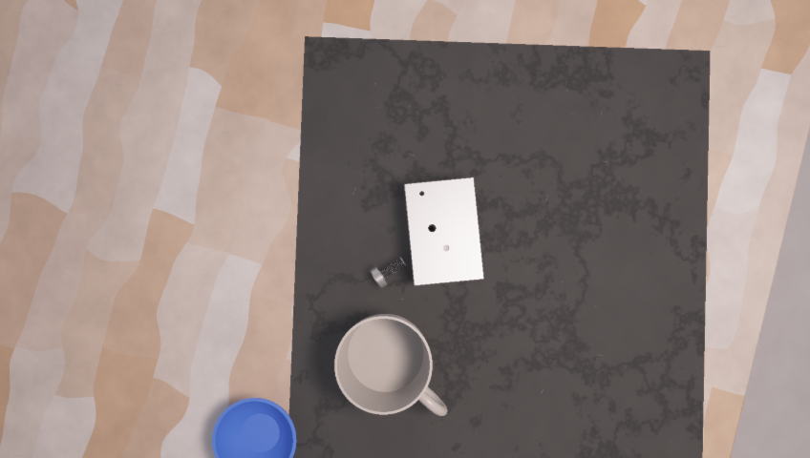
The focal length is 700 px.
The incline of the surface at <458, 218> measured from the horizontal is 0°.
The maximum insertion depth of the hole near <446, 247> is 0.01 m.
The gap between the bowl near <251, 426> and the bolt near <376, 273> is 0.16 m.
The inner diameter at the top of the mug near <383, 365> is 0.09 m.
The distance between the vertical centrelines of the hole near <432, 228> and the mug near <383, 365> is 0.14 m.
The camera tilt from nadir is 2°.
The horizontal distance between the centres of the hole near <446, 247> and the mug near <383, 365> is 0.13 m.
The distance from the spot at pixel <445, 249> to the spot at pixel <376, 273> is 0.07 m.
